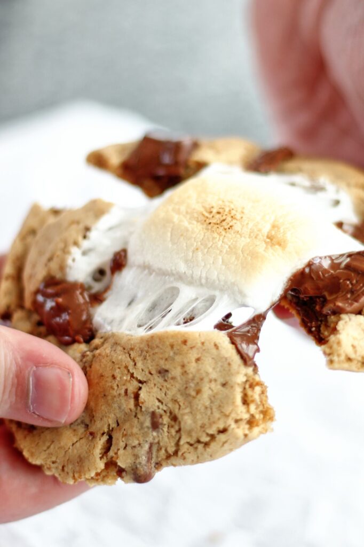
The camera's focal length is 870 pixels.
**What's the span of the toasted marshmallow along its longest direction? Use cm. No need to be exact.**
6 centimeters, roughly.

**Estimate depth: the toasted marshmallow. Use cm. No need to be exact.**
Estimated at 18 centimeters.

